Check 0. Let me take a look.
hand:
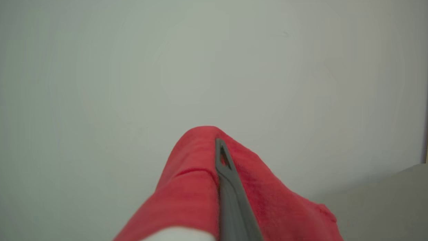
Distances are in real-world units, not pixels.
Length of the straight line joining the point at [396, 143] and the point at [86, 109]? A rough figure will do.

47 inches

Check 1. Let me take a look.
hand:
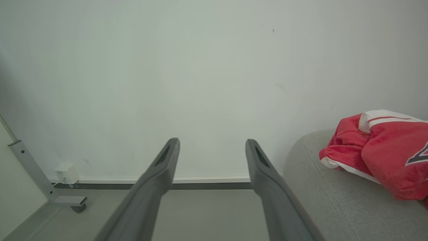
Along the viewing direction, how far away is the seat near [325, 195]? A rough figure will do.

11 inches

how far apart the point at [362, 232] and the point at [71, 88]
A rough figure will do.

36 inches

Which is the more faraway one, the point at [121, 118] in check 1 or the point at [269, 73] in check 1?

The point at [121, 118] in check 1

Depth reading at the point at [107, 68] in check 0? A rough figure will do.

15 inches

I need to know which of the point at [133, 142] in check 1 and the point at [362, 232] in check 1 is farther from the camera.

The point at [133, 142] in check 1

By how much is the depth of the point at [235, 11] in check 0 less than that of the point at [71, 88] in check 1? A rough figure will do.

7 inches

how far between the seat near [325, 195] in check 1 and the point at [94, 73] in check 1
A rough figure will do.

30 inches

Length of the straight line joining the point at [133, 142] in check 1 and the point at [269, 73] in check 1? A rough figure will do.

23 inches

